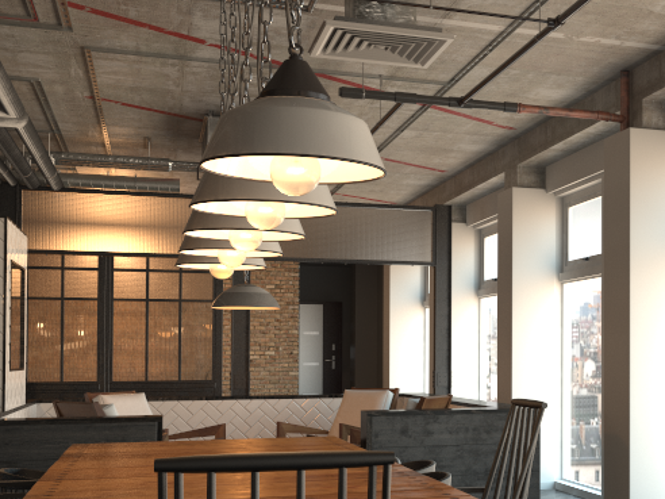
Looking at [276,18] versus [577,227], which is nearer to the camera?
[276,18]

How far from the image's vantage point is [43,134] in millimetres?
10863

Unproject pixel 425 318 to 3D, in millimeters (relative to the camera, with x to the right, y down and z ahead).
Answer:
(1240, 921, 15462)

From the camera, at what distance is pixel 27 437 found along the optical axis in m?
7.11

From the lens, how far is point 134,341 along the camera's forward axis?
40.7 ft

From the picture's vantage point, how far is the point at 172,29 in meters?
7.22

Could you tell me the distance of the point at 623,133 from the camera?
7272 millimetres

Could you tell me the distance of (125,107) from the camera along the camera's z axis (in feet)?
31.3

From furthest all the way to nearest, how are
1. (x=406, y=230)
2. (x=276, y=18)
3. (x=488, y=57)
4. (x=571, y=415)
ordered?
(x=406, y=230) → (x=571, y=415) → (x=488, y=57) → (x=276, y=18)

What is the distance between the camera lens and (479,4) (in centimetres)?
628

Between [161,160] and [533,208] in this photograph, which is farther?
[161,160]

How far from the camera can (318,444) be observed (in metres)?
5.20

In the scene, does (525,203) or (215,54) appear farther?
(525,203)

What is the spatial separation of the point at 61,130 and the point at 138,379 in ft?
9.59

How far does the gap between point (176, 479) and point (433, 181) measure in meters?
11.0

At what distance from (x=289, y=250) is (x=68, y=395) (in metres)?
2.66

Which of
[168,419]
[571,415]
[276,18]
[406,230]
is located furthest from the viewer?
[406,230]

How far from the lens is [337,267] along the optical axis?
62.8 feet

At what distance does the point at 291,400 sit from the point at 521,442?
7.04 metres

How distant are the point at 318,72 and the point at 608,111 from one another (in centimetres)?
199

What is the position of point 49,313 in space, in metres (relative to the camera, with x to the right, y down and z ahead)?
(-2.66, 0.66, 12.34)

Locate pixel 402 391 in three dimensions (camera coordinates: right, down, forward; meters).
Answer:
(0.92, 1.89, 15.29)

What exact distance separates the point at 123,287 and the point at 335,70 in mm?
5193
